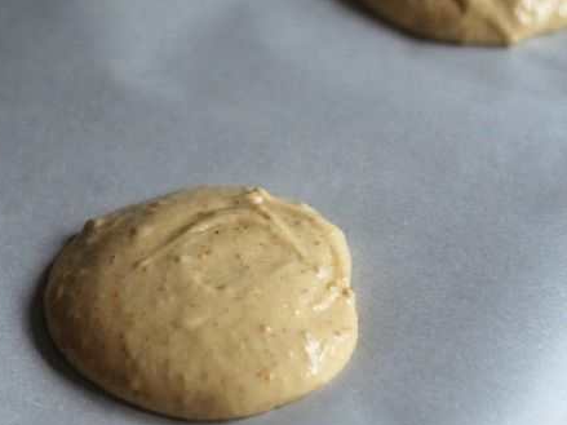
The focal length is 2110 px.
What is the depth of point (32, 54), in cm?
42.5
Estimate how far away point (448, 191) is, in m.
0.391
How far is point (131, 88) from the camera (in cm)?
41.6
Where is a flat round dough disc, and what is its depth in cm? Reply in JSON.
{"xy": [207, 302], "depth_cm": 35.9}
